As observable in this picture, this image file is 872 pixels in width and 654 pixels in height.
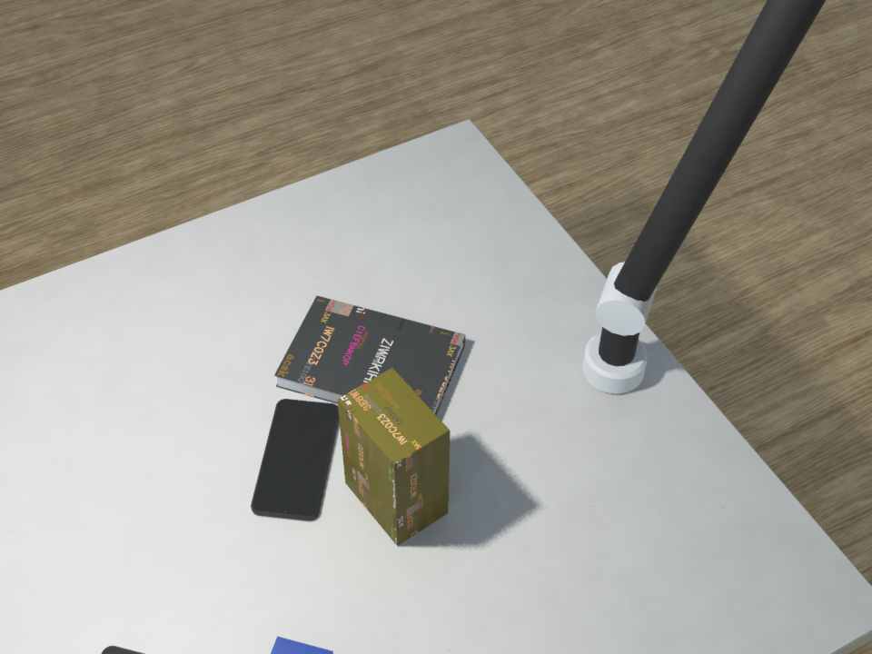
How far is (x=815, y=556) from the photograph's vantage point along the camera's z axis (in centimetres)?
126.6

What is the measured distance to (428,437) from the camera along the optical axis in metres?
1.173

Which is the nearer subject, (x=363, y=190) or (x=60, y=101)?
(x=363, y=190)

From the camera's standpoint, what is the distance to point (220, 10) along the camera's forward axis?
117.24 inches

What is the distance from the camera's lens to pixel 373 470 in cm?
121.3

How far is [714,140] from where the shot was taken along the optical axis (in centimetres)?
110.0

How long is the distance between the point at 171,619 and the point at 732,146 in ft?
2.302

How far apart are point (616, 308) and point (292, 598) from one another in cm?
44.6

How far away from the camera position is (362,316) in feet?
4.726

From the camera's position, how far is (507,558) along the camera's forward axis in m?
1.262

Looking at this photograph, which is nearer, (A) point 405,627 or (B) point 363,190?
(A) point 405,627

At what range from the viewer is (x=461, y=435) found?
1.359 metres

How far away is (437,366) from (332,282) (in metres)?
0.195

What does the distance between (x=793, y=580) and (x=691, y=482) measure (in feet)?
0.478

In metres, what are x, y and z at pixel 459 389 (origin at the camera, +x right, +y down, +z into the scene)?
(0.026, 0.071, 1.400)

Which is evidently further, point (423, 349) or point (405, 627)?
point (423, 349)

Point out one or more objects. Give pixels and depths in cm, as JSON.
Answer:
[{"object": "book", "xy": [365, 351], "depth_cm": 140.7}]

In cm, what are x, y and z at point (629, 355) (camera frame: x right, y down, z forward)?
(21.4, 3.2, 136.8)
